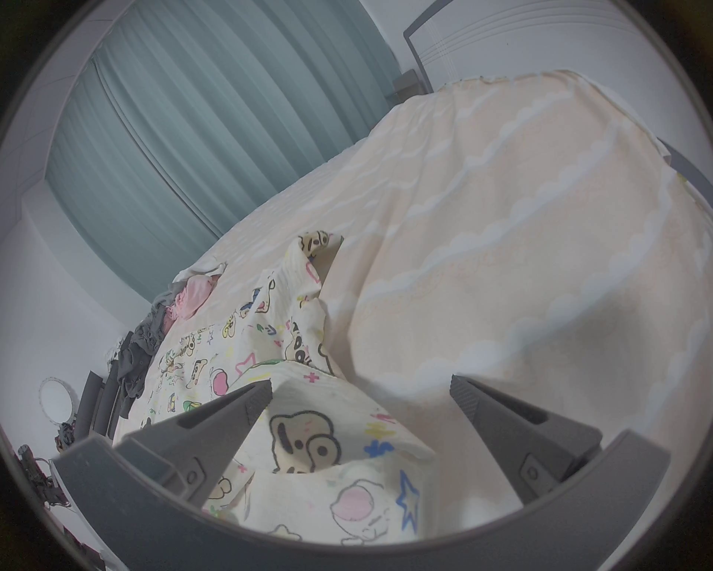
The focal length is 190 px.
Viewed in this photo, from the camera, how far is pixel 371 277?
0.166 metres

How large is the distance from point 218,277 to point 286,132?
105.7cm

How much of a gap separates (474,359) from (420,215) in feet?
0.447

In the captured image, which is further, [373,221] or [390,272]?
[373,221]

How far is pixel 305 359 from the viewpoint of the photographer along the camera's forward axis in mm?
115

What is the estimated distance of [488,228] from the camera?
0.122m

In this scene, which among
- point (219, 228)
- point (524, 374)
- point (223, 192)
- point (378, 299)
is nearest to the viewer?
point (524, 374)

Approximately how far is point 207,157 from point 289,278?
4.887 ft

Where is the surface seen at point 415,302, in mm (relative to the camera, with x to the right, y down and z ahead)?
(41, 11, 130)

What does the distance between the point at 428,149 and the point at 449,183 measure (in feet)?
0.307

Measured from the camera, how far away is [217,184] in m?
1.083

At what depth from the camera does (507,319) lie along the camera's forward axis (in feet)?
0.295

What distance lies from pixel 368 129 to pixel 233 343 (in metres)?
1.446

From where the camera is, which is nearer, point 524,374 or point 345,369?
point 524,374

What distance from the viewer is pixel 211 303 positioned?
0.373m

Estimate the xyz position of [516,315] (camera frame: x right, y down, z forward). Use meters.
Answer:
(0.090, 0.017, 0.088)

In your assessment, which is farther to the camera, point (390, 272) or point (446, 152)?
point (446, 152)

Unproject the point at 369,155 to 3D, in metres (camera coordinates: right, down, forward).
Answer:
(0.031, -0.304, 0.394)

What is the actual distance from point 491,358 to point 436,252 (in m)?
0.085

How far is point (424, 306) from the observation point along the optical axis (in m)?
0.124

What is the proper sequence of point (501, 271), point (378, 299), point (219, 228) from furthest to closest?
point (219, 228), point (378, 299), point (501, 271)

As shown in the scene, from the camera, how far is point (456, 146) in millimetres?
170

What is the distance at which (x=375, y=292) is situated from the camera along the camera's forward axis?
15.4 cm
